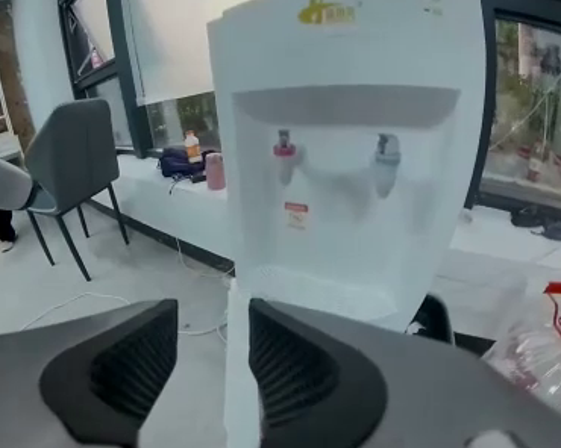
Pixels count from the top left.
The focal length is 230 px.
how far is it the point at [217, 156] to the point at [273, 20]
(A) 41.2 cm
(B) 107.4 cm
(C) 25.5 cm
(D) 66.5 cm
D
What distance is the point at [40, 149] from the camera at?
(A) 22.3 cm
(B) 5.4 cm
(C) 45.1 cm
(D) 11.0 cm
C
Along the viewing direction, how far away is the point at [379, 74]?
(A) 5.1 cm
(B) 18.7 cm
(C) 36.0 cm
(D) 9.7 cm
B
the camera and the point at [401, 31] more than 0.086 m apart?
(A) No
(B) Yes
B
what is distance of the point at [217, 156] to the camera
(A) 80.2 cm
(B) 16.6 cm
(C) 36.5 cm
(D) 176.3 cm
A
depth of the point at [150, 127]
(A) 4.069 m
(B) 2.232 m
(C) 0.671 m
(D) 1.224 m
D
